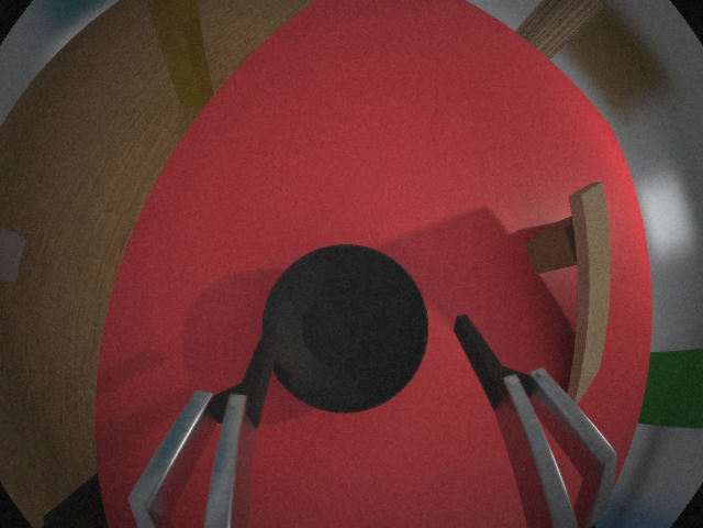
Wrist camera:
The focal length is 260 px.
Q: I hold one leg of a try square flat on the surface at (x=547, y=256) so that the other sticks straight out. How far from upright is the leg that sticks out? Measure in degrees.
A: 90
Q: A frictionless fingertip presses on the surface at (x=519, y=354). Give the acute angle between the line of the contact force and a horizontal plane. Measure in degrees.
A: 90
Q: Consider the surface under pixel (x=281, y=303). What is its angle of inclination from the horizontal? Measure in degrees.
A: 44
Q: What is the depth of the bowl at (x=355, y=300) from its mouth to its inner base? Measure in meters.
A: 0.02
